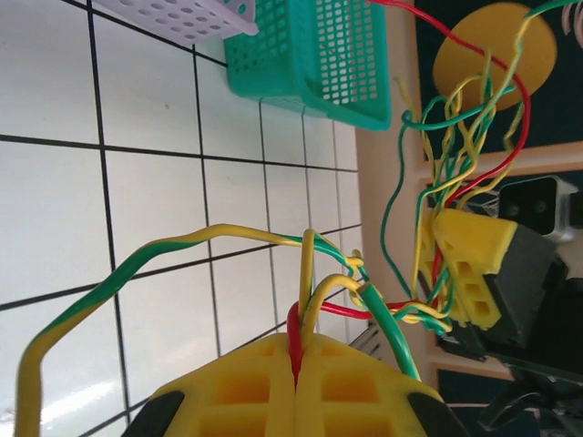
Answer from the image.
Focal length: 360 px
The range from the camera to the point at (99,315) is 25.7cm.
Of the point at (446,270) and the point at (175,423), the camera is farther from the point at (446,270).
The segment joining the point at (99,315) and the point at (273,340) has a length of 22.1cm.
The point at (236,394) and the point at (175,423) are 1.9cm apart.
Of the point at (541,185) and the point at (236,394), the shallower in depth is the point at (236,394).
